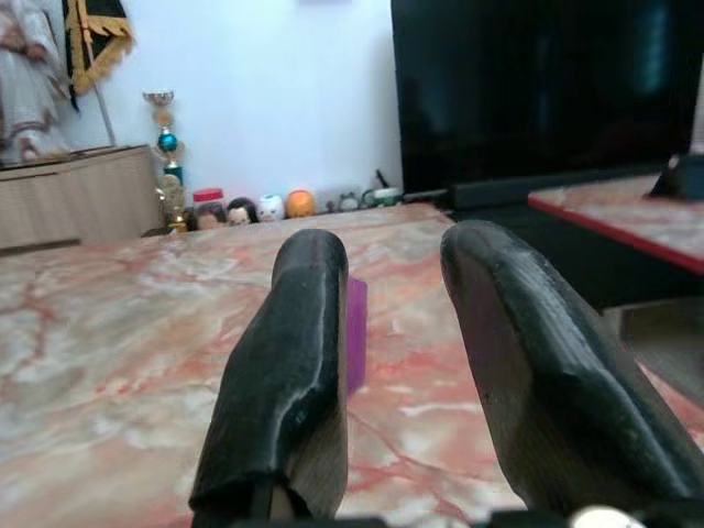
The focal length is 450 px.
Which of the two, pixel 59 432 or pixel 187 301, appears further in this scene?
pixel 187 301

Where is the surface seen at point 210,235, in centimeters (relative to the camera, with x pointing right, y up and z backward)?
(-28.1, 5.1, -88.2)

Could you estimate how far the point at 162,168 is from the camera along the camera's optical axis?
4.980ft

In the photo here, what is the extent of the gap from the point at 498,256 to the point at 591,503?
40 mm

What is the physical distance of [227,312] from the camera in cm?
52.2

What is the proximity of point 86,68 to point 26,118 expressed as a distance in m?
0.29

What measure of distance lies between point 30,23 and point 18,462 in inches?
52.24

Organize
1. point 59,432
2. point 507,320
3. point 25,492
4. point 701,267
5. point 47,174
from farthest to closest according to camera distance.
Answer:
point 47,174 > point 701,267 > point 59,432 > point 25,492 > point 507,320

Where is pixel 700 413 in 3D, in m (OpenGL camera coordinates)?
(0.229, -0.100, -0.291)

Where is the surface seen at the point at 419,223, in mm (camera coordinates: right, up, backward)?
(123, 68, -811)

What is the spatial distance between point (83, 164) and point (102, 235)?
176mm

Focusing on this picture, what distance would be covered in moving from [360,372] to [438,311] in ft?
0.49

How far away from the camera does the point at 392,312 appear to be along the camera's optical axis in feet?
1.57

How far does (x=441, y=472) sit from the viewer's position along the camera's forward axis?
267 mm

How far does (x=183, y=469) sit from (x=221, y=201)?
122.8cm

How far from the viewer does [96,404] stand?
37.3 cm

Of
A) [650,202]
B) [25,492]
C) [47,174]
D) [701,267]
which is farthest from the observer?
[47,174]

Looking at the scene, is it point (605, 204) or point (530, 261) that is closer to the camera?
point (530, 261)

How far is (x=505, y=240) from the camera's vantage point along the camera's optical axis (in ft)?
0.27

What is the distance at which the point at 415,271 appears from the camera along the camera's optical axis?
0.59m

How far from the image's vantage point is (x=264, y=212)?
4.984ft

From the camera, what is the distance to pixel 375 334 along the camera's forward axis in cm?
43.5
